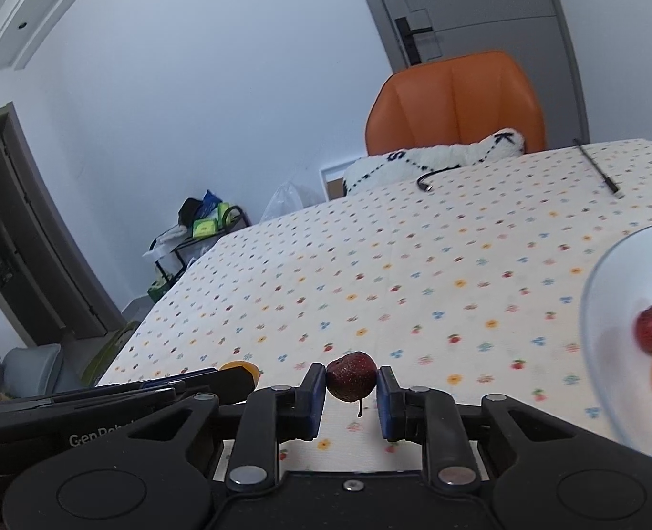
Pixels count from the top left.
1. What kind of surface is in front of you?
A table with a patterned white cloth
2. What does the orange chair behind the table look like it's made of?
The orange chair looks like it's covered in leather or a similar material.
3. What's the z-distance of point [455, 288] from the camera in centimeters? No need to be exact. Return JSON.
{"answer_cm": 25}
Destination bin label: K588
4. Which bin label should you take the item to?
The item should go to the bin labelled K588.
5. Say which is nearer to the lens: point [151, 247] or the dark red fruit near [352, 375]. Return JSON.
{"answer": "dark red fruit near [352, 375]"}
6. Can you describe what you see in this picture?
Your black gripper is holding a small dark red, round fruit over a table with a patterned cloth, with part of a white plate on the right and an orange chair, a pale wall and grey doors behind.
